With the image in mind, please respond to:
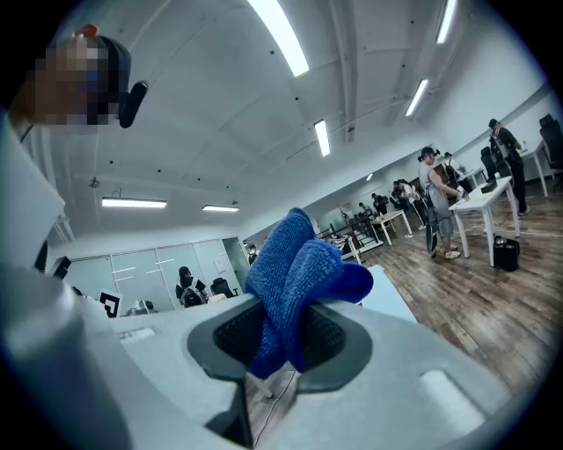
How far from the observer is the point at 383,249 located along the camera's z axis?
3112mm

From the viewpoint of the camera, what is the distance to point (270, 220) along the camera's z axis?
4.84 meters

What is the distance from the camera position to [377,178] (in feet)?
15.63

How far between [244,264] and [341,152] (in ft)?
17.46

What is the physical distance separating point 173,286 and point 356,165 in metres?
6.08

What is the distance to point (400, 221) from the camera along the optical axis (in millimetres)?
4416

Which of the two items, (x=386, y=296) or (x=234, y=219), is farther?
(x=234, y=219)

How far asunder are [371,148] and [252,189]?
14.299 feet

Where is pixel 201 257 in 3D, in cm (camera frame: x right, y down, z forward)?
(-236.4, 92.7, 348.8)

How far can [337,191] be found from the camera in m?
4.12

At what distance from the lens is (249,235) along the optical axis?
17.146 ft

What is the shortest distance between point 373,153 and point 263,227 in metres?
4.58

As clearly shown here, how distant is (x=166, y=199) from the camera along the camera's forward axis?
2883mm

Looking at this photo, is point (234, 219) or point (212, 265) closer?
point (212, 265)

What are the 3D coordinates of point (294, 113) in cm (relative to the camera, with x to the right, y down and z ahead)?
(24.9, -243.3, 235.8)

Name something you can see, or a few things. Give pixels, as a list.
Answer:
- cloth (295, 277)

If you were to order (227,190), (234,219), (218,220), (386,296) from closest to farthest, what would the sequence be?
1. (386,296)
2. (227,190)
3. (218,220)
4. (234,219)

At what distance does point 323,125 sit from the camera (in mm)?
1876
